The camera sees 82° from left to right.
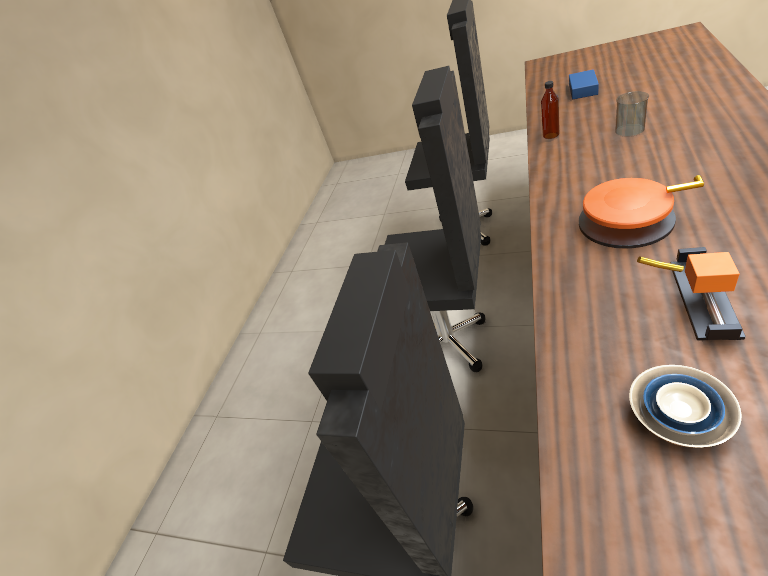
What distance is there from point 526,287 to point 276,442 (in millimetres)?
1443

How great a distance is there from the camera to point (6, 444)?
59.35 inches

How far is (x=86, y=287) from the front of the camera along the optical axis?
1803mm

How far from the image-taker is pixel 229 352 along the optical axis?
257.5 cm

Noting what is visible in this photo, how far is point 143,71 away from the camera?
2.133 meters

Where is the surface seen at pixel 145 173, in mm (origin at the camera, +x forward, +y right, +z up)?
(2108, -1141, 548)

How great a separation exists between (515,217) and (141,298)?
2.106 m

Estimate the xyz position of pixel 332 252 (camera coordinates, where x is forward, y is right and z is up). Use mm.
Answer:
(3016, -352, 243)

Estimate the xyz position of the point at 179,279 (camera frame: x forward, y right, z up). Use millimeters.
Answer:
(2264, -1051, 44)

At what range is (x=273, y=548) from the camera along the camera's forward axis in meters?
1.684

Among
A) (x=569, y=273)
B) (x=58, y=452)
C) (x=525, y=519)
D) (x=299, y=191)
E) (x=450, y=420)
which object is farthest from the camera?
(x=299, y=191)

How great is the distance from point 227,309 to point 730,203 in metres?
2.359

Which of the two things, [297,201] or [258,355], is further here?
[297,201]

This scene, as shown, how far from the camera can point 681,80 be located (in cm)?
186.1

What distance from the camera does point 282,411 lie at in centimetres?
214.9

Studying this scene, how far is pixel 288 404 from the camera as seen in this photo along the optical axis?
7.117 feet

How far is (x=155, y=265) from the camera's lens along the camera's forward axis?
2130 millimetres

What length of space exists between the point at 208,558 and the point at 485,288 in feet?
5.706

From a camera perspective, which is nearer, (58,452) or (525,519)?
(525,519)

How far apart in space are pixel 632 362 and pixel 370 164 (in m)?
3.154

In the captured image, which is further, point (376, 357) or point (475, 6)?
point (475, 6)

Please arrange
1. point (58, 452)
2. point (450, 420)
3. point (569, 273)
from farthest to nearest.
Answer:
point (58, 452) > point (569, 273) > point (450, 420)

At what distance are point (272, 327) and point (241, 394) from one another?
1.511ft
